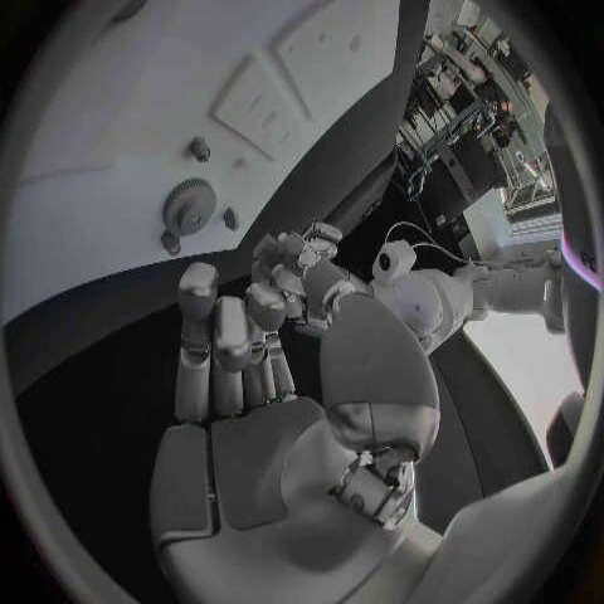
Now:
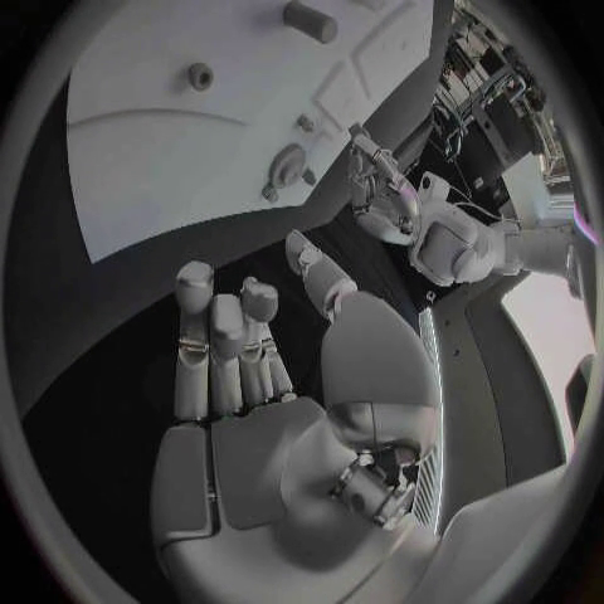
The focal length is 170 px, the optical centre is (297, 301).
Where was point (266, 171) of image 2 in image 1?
[159, 216]
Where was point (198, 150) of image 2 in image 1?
[55, 207]
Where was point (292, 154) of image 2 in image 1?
[189, 192]
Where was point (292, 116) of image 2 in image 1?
[181, 141]
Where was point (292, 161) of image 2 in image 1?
[192, 201]
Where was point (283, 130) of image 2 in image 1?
[170, 161]
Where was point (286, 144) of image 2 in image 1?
[180, 179]
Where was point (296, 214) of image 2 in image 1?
[231, 258]
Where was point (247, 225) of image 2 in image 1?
[157, 276]
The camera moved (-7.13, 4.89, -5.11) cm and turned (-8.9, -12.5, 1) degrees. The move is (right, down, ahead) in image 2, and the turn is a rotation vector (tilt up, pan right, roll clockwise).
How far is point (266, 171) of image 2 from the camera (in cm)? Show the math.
Same point in image 1: (159, 216)
Lens distortion: too large to triangulate
Estimated depth ~ 19.9 cm
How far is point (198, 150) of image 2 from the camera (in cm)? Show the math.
Same point in image 1: (55, 207)
Lens distortion: too large to triangulate
Estimated depth ~ 10.9 cm
